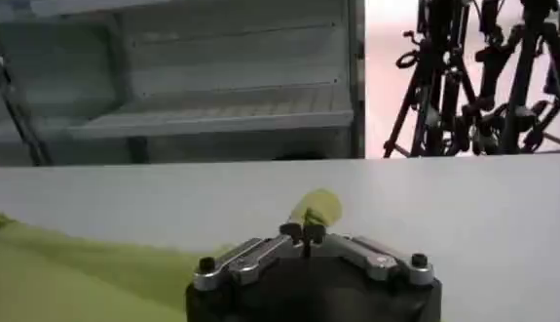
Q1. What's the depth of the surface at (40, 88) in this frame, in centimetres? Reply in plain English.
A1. The estimated depth of the surface at (40, 88) from the camera is 98.9 cm.

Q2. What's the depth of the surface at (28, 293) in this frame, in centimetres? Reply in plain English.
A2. The estimated depth of the surface at (28, 293) from the camera is 28.7 cm.

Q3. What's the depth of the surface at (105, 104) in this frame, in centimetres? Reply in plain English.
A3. The estimated depth of the surface at (105, 104) from the camera is 123.6 cm.

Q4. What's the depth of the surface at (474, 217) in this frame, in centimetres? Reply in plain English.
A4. The estimated depth of the surface at (474, 217) from the camera is 30.3 cm.

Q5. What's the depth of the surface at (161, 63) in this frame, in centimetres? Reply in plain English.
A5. The estimated depth of the surface at (161, 63) from the camera is 129.6 cm.

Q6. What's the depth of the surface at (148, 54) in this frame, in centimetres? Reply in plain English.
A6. The estimated depth of the surface at (148, 54) from the camera is 129.0 cm.

